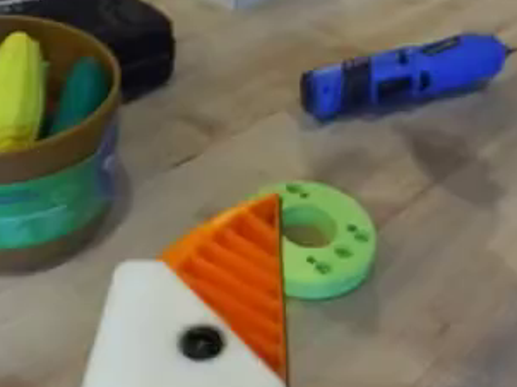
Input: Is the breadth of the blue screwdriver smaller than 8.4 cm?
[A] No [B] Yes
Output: [B]
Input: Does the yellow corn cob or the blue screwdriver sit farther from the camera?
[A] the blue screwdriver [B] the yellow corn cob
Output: [A]
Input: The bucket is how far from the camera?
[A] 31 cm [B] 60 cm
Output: [A]
